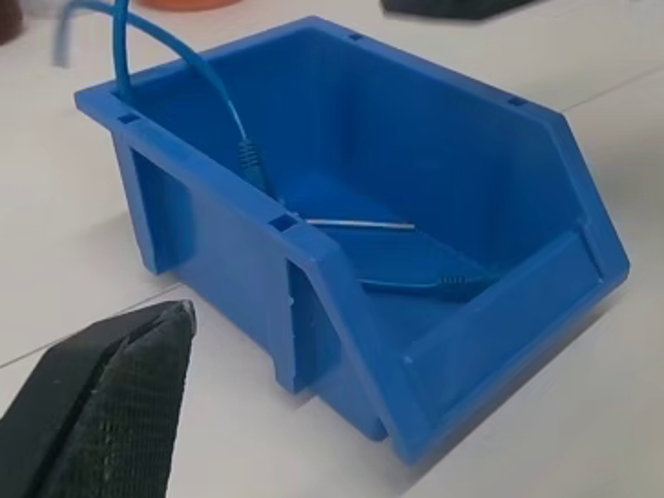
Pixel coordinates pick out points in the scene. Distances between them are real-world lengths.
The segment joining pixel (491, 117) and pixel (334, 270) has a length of 0.108 m.
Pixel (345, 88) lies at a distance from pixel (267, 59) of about 0.037 m.
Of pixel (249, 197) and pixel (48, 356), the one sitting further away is pixel (249, 197).
